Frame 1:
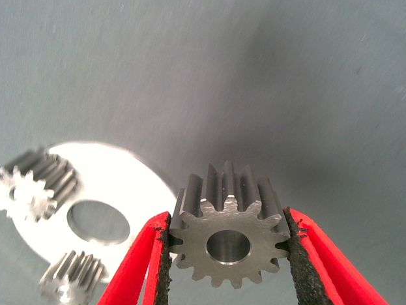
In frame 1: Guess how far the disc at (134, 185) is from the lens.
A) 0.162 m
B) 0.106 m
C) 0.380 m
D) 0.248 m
A
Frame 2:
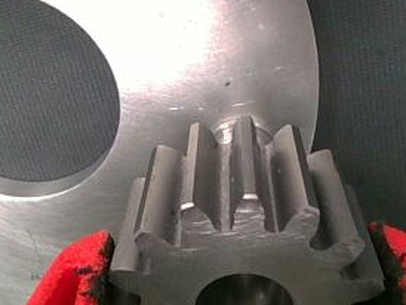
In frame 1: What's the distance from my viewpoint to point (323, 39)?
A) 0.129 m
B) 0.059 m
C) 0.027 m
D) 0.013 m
A
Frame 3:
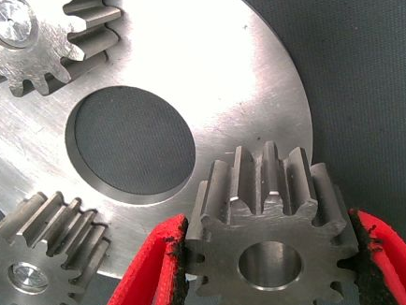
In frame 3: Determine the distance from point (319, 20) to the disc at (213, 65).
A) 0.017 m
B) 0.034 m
B
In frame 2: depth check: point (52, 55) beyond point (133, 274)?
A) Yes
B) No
A
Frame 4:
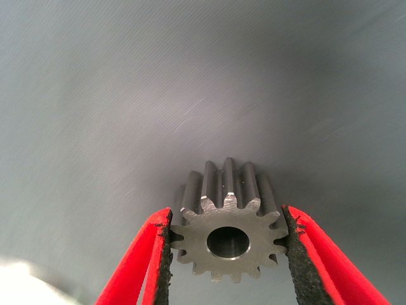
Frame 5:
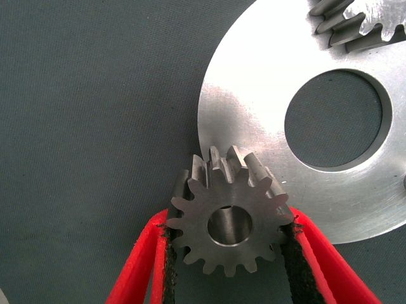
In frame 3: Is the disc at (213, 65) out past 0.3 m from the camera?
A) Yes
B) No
B
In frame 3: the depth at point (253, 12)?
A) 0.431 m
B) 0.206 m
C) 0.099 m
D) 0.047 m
C
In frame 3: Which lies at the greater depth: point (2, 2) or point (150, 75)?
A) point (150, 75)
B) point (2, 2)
A
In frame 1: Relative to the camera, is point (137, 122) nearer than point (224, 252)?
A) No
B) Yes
A
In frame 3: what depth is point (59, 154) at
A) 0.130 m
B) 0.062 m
A
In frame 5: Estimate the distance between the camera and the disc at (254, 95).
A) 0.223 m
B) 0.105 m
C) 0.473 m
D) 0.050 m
B
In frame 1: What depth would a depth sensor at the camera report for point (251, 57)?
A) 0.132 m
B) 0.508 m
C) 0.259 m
A
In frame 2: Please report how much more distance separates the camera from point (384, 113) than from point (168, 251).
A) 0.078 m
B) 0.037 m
B
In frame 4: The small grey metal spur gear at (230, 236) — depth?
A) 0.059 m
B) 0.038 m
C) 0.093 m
C
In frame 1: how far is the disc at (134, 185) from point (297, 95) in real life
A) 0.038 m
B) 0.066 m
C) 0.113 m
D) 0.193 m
C
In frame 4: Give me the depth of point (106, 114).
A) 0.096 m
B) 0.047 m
A
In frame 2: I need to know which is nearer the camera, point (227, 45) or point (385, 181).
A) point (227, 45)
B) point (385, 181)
A
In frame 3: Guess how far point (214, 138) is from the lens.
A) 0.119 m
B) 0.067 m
A
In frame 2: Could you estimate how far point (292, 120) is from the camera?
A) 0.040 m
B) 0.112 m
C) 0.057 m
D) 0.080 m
B
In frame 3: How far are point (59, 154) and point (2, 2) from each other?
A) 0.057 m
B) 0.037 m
A
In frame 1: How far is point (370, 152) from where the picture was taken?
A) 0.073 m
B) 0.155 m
B
